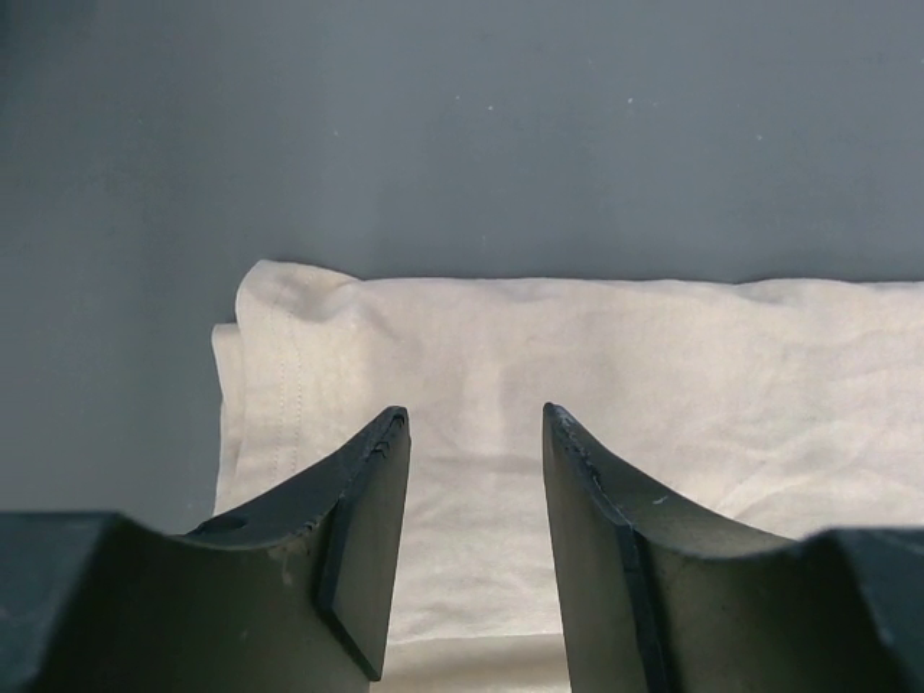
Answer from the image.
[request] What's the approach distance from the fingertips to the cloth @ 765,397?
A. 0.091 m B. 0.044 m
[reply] B
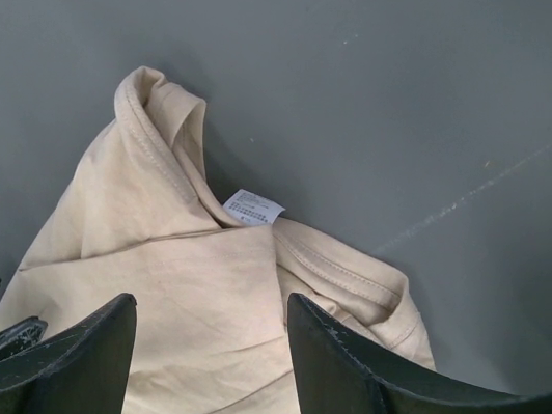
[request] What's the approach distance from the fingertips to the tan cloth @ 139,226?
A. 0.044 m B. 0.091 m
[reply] B
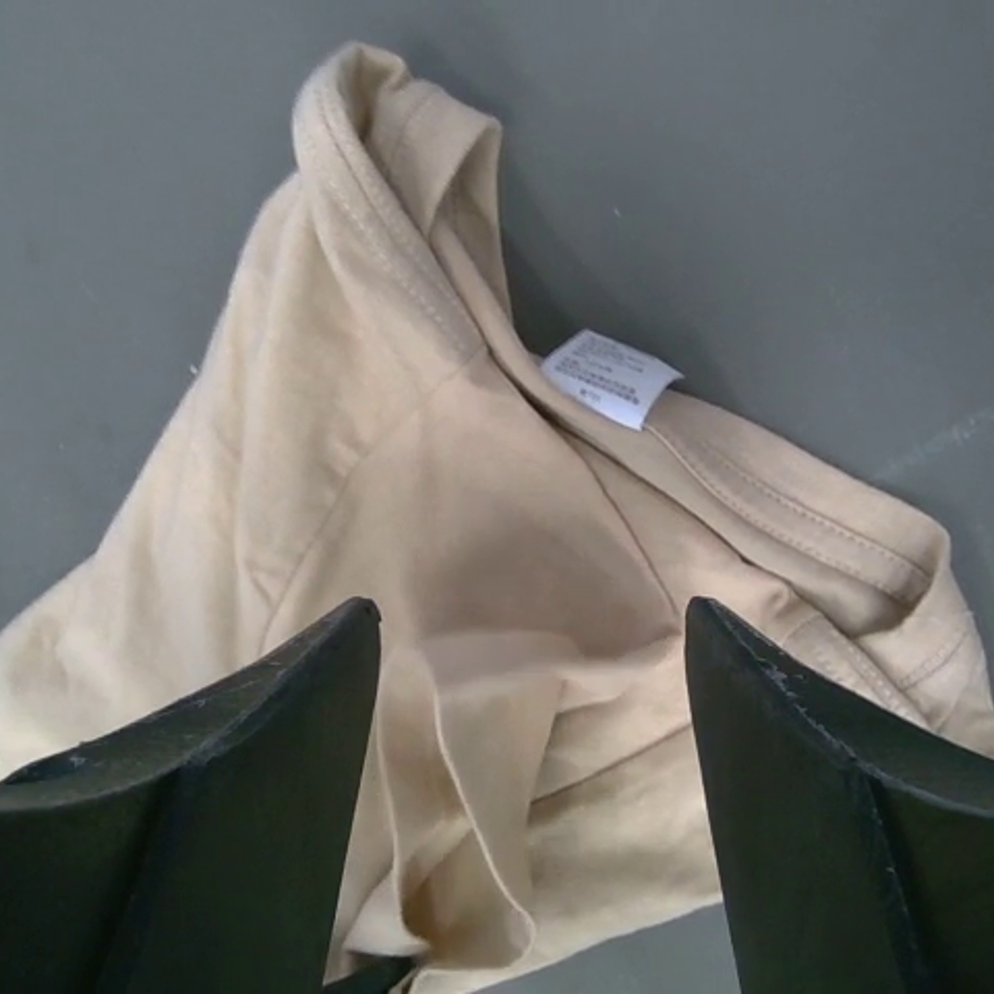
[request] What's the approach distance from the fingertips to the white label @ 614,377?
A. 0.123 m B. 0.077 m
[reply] B
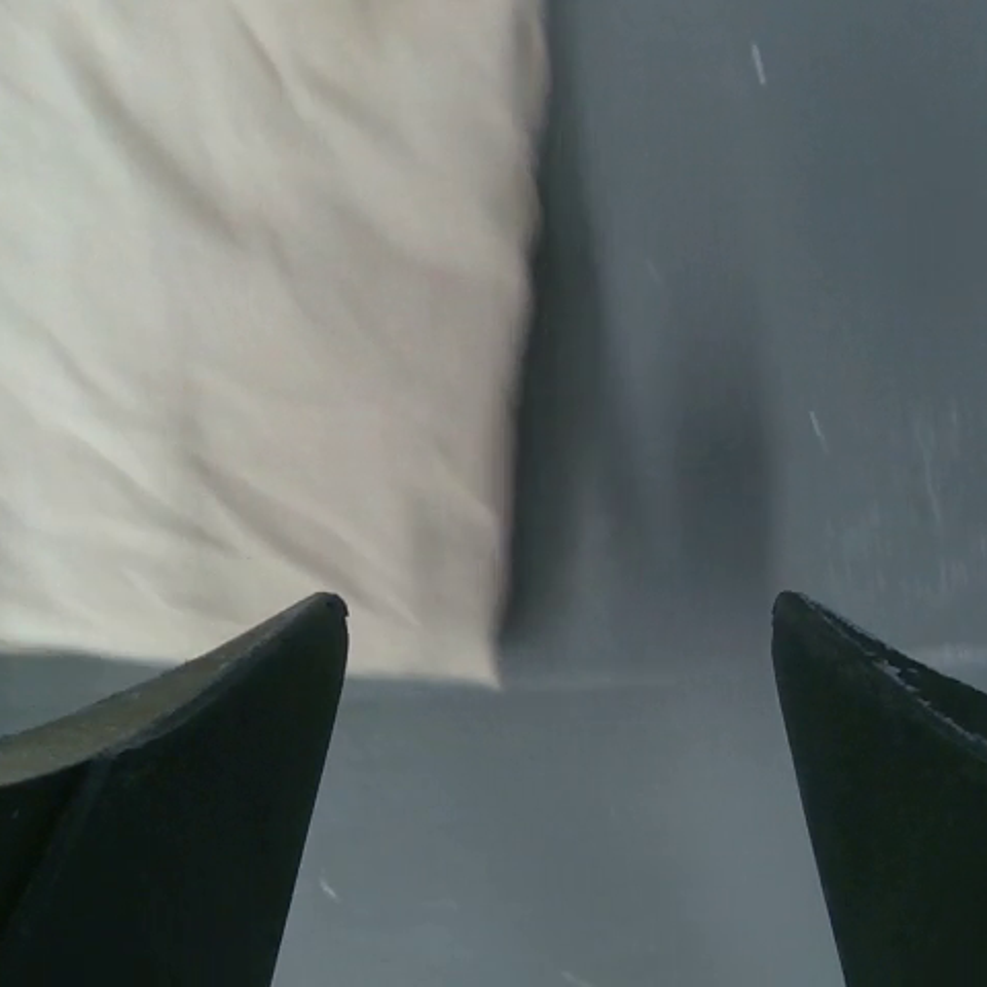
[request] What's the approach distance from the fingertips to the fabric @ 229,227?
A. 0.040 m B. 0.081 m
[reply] B
